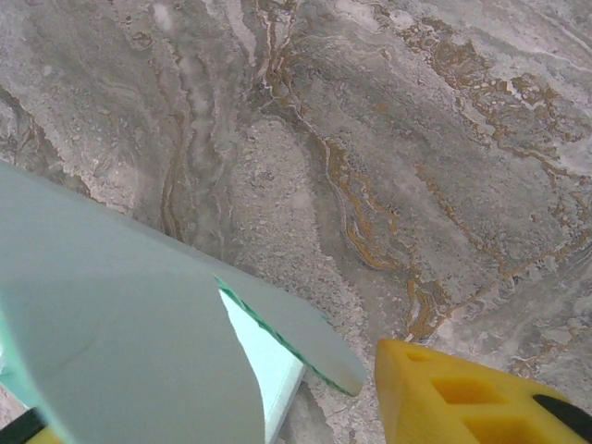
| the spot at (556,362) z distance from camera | 0.17 m |
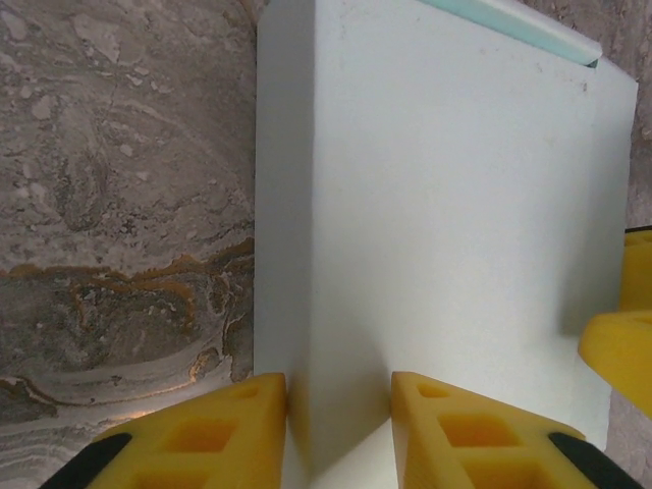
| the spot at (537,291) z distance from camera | 0.12 m |
